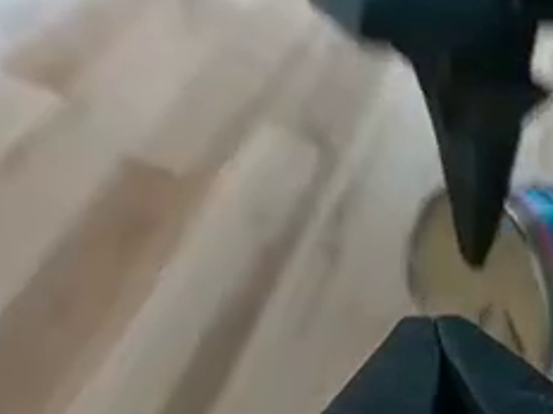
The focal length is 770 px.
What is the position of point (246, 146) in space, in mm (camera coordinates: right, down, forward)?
(-13, -29, 374)

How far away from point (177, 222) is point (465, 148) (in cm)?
15.0

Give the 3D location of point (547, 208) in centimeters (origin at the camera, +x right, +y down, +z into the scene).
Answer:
(9.2, 0.0, 25.4)

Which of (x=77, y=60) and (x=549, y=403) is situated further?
(x=77, y=60)

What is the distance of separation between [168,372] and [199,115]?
0.458 feet

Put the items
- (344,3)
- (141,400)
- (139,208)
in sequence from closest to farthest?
(344,3) < (141,400) < (139,208)

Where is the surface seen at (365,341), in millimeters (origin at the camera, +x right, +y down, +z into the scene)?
(37, 55, 311)

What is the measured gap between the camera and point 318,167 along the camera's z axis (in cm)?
37.2

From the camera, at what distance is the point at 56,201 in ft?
1.115

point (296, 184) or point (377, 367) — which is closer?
point (377, 367)

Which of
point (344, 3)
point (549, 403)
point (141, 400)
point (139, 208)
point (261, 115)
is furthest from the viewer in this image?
point (261, 115)

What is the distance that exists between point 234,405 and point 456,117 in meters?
0.135

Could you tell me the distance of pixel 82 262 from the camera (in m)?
0.320

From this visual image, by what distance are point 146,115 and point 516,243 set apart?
19.9 cm

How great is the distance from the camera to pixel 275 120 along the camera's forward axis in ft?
1.277

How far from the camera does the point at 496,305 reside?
0.856 feet

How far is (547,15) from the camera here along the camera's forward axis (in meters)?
0.202

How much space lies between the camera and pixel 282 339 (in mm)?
308

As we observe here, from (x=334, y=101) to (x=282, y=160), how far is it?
5.5cm

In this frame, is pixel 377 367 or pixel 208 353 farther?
pixel 208 353

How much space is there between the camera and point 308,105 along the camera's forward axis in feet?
1.310

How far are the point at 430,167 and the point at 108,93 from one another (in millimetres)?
161

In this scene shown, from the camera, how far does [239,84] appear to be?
403 mm
